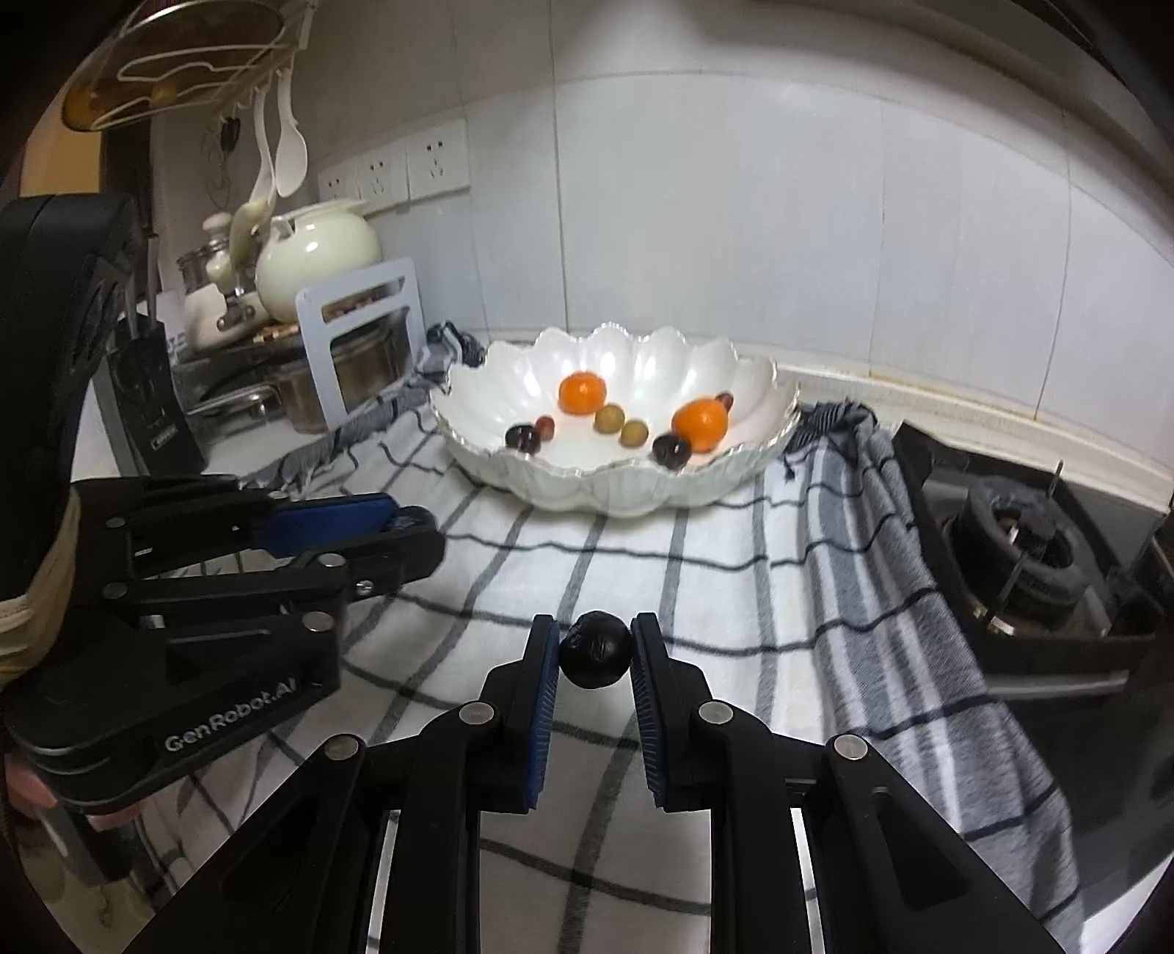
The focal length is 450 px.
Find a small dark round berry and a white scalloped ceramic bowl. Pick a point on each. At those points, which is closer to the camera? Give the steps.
Small dark round berry: pixel (596, 647), depth ~ 11.3 cm
White scalloped ceramic bowl: pixel (658, 372), depth ~ 43.8 cm
Compare the depths: 11.3 < 43.8
Answer: small dark round berry
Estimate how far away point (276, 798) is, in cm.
4.8
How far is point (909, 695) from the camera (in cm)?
16.0
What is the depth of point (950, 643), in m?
0.152
